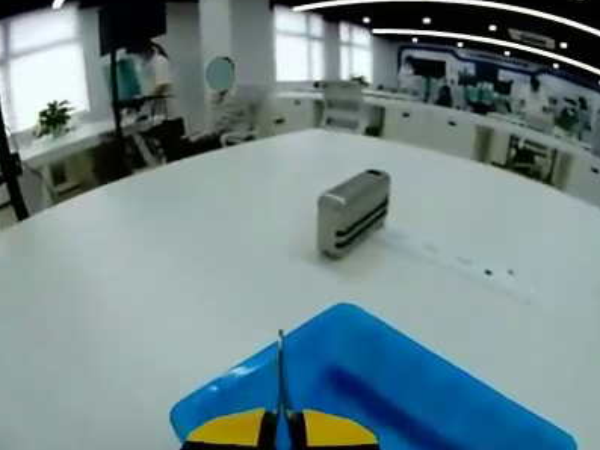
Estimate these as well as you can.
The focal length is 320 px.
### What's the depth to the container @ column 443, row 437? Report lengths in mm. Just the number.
139

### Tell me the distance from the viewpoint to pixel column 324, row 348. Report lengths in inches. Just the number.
7.0

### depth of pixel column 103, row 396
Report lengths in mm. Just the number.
164

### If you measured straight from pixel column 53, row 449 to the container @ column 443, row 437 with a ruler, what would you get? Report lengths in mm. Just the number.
243

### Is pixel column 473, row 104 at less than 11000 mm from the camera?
Yep.

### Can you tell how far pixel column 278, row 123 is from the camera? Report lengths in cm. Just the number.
333.1

